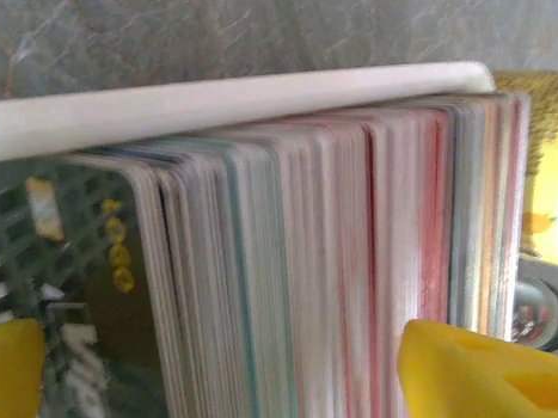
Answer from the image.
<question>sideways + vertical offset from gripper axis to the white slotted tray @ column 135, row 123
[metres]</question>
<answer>Left 0.016 metres, up 0.042 metres.</answer>
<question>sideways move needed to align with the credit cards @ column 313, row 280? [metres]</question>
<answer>Right 0.017 metres.</answer>
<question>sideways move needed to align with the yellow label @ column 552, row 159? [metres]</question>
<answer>Right 0.109 metres.</answer>
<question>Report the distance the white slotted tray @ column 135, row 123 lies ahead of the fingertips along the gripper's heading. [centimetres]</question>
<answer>1.1 centimetres.</answer>
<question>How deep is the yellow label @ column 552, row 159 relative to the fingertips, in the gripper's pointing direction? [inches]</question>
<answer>2.8 inches.</answer>
